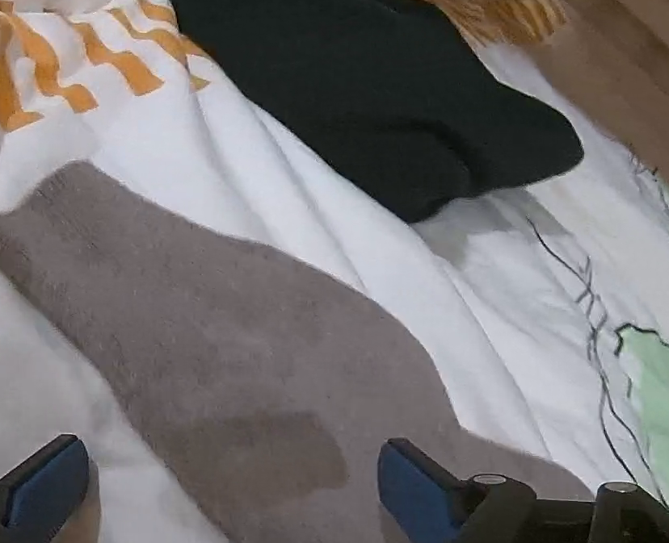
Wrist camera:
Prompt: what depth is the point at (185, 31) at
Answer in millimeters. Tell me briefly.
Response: Measured from the camera, the point at (185, 31) is 329mm away.

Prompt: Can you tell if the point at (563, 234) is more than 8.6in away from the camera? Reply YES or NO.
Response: YES

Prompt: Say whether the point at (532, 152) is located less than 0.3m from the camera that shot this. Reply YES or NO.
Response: NO

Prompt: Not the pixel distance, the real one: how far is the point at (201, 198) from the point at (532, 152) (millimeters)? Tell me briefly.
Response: From the point at (201, 198) to the point at (532, 152) it is 257mm.

